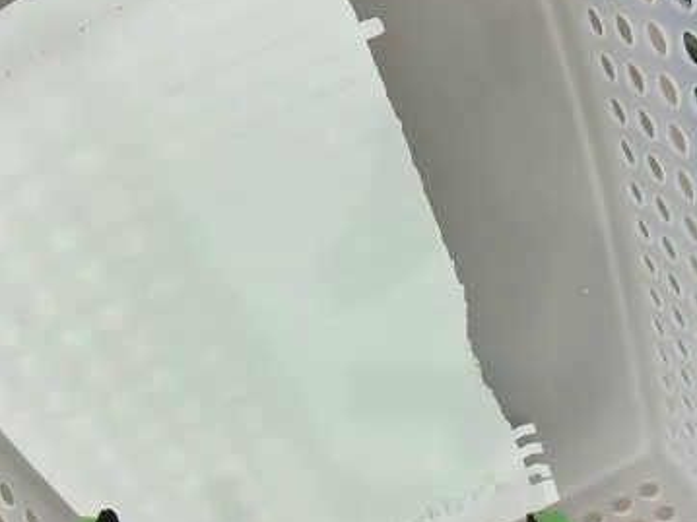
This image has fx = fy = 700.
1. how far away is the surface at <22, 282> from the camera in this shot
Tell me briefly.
Somewhere near 16.3 cm.
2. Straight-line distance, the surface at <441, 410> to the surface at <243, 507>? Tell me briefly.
6.9 cm
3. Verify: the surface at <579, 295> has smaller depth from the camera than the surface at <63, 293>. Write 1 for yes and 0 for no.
0
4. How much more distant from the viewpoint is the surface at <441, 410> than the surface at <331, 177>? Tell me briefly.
Approximately 3.9 cm.
